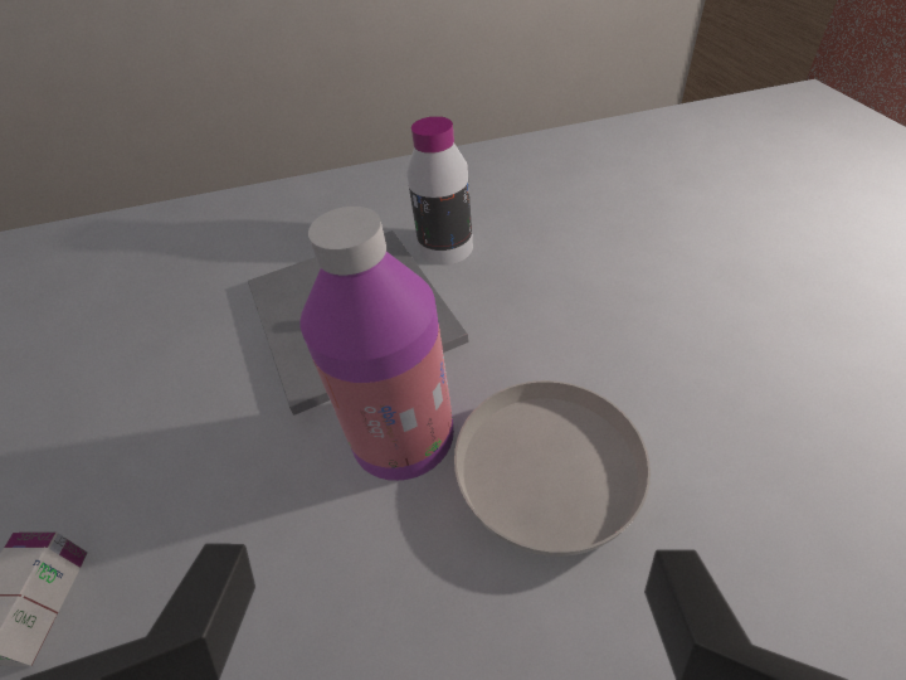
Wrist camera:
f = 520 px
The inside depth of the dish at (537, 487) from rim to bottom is 0.013 meters.
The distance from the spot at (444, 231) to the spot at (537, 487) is 0.214 meters.
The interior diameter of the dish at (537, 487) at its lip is 0.103 meters.
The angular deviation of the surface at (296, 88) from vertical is 0°.
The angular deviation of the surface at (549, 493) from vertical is 90°.
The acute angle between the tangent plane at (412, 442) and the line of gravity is 0°.
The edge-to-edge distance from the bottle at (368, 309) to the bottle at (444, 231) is 0.132 meters.
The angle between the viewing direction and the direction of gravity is 43°.
